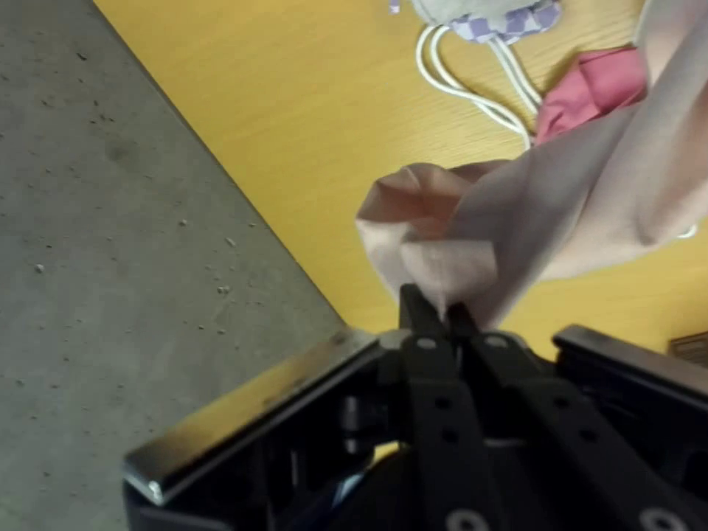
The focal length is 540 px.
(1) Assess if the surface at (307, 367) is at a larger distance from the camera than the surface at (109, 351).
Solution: No
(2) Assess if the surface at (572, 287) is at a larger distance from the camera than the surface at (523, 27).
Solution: Yes
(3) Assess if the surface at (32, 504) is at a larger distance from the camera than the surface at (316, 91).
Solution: No
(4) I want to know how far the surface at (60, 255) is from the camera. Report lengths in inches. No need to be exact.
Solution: About 20 in
